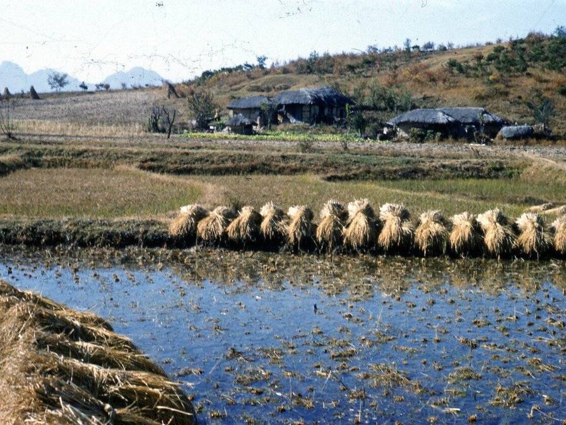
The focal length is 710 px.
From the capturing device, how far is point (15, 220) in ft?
47.2

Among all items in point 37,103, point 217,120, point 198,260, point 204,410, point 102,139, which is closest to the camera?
point 204,410

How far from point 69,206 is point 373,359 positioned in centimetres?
1081

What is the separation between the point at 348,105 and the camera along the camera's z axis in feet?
162

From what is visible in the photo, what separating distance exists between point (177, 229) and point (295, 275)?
314 centimetres

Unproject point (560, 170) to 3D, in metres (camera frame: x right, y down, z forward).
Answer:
(9.27, -1.41, 23.90)

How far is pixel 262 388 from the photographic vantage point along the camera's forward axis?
7095mm

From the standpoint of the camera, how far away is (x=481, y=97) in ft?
170

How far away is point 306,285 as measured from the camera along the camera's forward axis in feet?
37.2

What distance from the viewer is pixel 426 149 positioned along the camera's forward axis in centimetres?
3140

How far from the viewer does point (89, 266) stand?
1238cm

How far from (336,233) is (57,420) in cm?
1006

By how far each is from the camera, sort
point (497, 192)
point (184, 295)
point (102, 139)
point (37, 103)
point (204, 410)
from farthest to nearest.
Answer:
point (37, 103) → point (102, 139) → point (497, 192) → point (184, 295) → point (204, 410)

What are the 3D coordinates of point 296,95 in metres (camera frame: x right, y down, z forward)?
(0.97, -8.61, 52.22)

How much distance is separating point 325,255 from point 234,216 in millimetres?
2074

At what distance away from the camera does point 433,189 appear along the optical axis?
21.1 metres

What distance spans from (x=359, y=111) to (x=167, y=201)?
36322mm

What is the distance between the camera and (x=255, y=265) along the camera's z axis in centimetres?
1272

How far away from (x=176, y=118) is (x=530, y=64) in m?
28.9

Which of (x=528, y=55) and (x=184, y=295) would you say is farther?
(x=528, y=55)

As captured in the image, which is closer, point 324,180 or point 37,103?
point 324,180

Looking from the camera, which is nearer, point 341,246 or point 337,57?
point 341,246

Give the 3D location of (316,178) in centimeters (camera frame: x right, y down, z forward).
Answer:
(108, -110, 2298)
